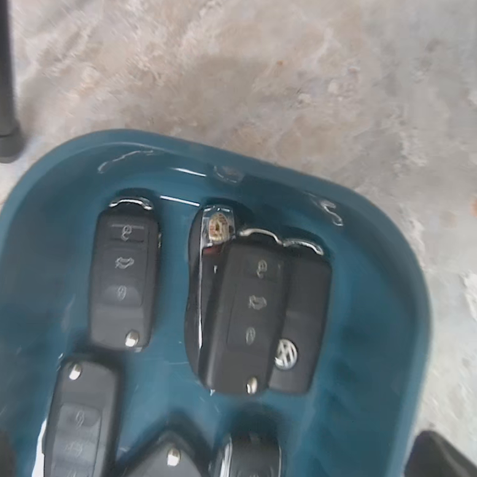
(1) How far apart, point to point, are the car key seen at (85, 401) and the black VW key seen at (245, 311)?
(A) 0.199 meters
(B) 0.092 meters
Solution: (B)
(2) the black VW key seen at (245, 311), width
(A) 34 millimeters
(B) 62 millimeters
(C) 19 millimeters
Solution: (A)
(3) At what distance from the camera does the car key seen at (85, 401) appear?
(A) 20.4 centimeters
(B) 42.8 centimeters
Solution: (A)
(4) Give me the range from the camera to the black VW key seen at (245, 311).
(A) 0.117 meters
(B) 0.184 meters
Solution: (B)
